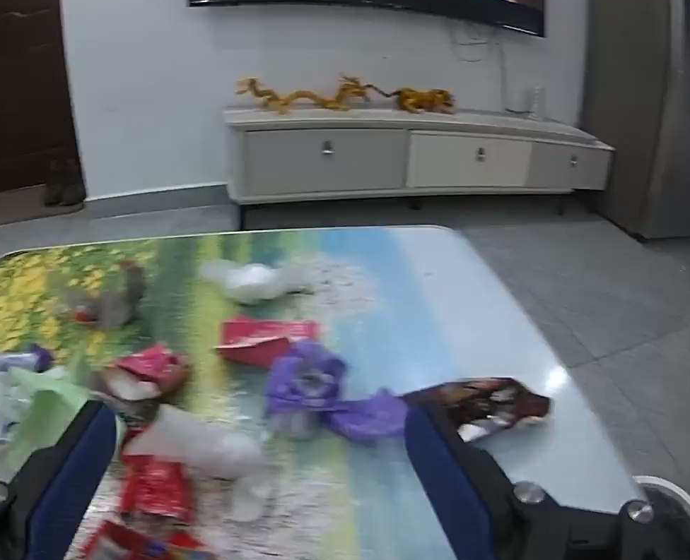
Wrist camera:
The surface at 3,204 lies at roughly 6 ft from the camera.
Straight-line distance, the surface at 93,279 to the surface at 545,292: 4 ft.
The camera is separated from the surface at 135,147 by 5 ft.
From the surface at 344,94 to the surface at 3,204 it is 6 ft.
The surface at 135,147 and the surface at 377,73 sit about 3 ft from each other.
The image puts the surface at 344,94 at a depth of 5 ft.
Along the camera's viewing axis, the surface at 159,18 is 4 ft out.
